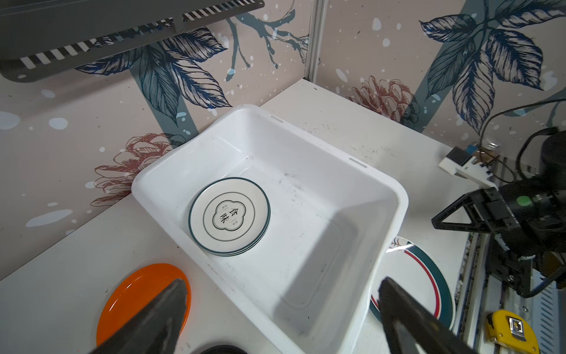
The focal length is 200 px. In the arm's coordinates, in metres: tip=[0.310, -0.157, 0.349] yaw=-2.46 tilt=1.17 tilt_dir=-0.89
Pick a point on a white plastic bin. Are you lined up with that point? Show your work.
White plastic bin: at (297, 283)
Where the gripper would land, going straight down: (279, 328)
Offset right in the image ≈ 0.036 m
Offset up in the image ≈ 0.079 m
Image right, in the arm's axes = (cos(yaw), sin(yaw)) = (cos(-2.46), sin(-2.46)) = (-0.777, -0.630)
Image up, in the arm's axes = (-sin(yaw), cos(yaw)) = (0.630, -0.777)
Move = offset right × image right + offset up × image up = 0.036 × (-0.777, -0.630) + 0.079 × (0.630, -0.777) = (0.022, -0.084) m
New position = tip + move = (0.310, -0.157) + (0.022, -0.084) = (0.332, -0.241) m
Length of the move = √(0.022² + (-0.084)²) = 0.087 m
Lined up (within 0.02 m)? 0.087 ≥ 0.02, so no
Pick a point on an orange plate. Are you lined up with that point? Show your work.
Orange plate: at (146, 283)
Where the gripper would land, going straight down: (279, 328)
Offset right in the image ≈ -0.257 m
Offset up in the image ≈ 0.076 m
Image right, in the arm's axes = (cos(yaw), sin(yaw)) = (cos(-2.46), sin(-2.46)) = (-0.777, -0.630)
Image up, in the arm's axes = (-sin(yaw), cos(yaw)) = (0.630, -0.777)
Move = offset right × image right + offset up × image up = -0.257 × (-0.777, -0.630) + 0.076 × (0.630, -0.777) = (0.248, 0.103) m
New position = tip + move = (0.310, -0.157) + (0.248, 0.103) = (0.558, -0.054) m
Length of the move = √(0.248² + 0.103²) = 0.269 m
Lined up (within 0.02 m)? 0.269 ≥ 0.02, so no
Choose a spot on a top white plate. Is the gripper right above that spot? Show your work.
Top white plate: at (230, 210)
Where the gripper would land, going straight down: (279, 328)
Offset right in the image ≈ -0.117 m
Offset up in the image ≈ 0.225 m
Image right, in the arm's axes = (cos(yaw), sin(yaw)) = (cos(-2.46), sin(-2.46)) = (-0.777, -0.630)
Image up, in the arm's axes = (-sin(yaw), cos(yaw)) = (0.630, -0.777)
Move = offset right × image right + offset up × image up = -0.117 × (-0.777, -0.630) + 0.225 × (0.630, -0.777) = (0.233, -0.101) m
New position = tip + move = (0.310, -0.157) + (0.233, -0.101) = (0.543, -0.258) m
Length of the move = √(0.233² + (-0.101)²) = 0.254 m
Lined up (within 0.02 m)? 0.254 ≥ 0.02, so no
